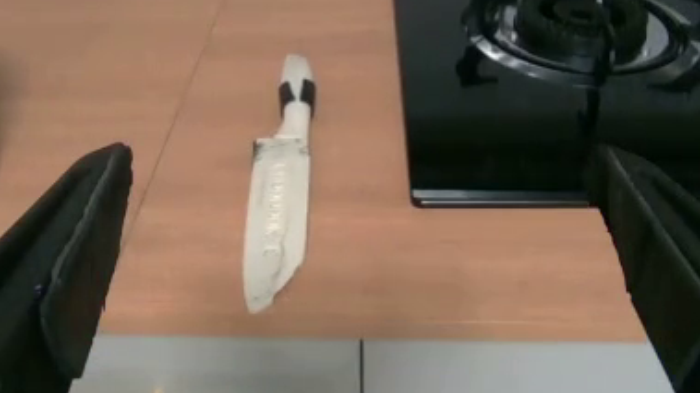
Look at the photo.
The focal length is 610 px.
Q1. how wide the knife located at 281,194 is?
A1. 0.043 m

